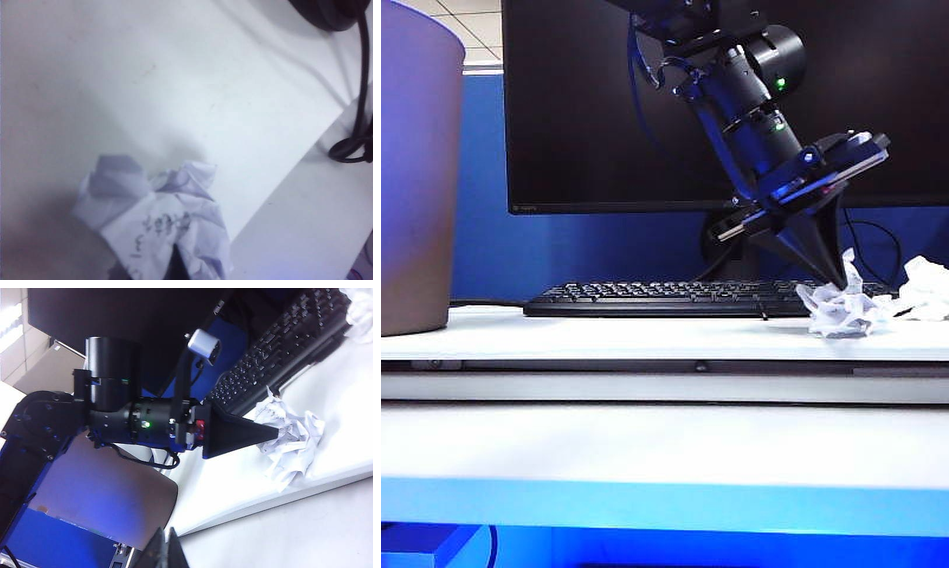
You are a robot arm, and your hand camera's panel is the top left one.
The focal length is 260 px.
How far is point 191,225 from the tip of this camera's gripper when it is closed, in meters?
0.013

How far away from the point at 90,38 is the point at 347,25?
150 mm

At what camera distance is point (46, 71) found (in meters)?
0.126

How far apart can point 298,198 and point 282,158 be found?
8.3 centimetres

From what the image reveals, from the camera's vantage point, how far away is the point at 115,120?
0.134m

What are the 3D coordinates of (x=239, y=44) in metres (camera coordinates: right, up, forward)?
(0.028, 0.056, 0.157)

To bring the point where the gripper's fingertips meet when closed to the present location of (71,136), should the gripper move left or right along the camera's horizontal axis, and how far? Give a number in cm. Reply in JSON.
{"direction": "left", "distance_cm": 4.8}

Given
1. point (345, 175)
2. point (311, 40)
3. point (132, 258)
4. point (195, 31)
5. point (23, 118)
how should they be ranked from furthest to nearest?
point (345, 175), point (311, 40), point (195, 31), point (23, 118), point (132, 258)

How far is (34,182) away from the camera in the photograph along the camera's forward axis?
12.2 centimetres

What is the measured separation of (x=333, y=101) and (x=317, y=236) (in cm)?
12.2

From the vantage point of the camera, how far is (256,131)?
15.7cm

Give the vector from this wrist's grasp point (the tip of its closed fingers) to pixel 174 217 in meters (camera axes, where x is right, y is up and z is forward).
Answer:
(0.003, 0.009, 0.005)

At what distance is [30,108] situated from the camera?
0.405 ft

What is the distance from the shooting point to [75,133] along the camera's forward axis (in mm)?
128

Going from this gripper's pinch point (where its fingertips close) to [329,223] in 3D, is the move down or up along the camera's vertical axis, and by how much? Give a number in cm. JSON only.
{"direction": "down", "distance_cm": 3.5}

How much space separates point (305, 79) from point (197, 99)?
0.075 meters

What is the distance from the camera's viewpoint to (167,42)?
14.5 cm

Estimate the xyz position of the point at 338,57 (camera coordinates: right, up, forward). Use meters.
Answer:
(0.099, 0.056, 0.178)

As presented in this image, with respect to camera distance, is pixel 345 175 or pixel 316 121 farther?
pixel 345 175

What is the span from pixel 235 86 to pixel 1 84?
4.63 inches

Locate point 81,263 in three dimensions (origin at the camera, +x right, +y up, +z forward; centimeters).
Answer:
(-5.2, -5.8, 12.5)

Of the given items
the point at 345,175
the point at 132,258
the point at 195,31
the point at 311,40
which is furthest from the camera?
the point at 345,175

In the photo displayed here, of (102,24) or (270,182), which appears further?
(270,182)

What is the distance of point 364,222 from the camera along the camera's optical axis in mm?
244

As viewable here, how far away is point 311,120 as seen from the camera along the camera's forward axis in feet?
0.554

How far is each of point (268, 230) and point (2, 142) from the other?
190 millimetres
